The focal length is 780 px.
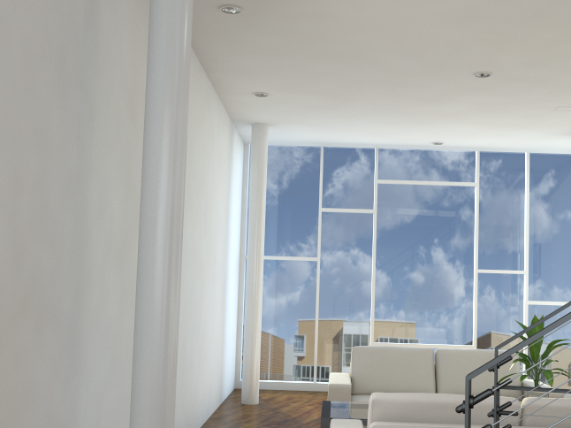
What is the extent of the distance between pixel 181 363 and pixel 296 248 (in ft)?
10.6

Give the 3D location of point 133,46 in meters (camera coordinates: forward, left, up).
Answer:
(3.33, 0.64, 0.70)

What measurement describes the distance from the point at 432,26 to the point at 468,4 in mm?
360

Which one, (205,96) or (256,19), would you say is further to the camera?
(205,96)

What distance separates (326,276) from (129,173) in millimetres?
4602

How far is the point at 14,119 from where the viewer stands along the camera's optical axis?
2.09 meters

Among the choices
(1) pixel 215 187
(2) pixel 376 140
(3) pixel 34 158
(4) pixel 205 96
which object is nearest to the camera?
(3) pixel 34 158

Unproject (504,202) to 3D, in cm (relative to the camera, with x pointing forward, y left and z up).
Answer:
(771, -218, 12)

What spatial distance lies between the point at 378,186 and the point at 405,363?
94.0 inches

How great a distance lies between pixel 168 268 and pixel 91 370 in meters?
0.53

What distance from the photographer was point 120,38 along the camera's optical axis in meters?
3.12

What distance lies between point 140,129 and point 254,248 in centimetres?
331

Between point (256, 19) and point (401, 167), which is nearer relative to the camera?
point (256, 19)

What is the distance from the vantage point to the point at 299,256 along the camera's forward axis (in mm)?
7753

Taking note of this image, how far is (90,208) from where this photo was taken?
9.12 ft

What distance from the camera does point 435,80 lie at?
521 cm

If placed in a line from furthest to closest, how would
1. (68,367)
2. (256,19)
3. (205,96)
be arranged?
(205,96), (256,19), (68,367)

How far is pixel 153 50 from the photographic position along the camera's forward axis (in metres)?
2.71

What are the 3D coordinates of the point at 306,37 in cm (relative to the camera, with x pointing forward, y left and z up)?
(444, -12, 100)

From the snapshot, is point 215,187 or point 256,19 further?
point 215,187

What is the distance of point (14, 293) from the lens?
2.12 m

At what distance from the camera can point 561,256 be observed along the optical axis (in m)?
7.64

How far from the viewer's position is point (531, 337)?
1.46 meters
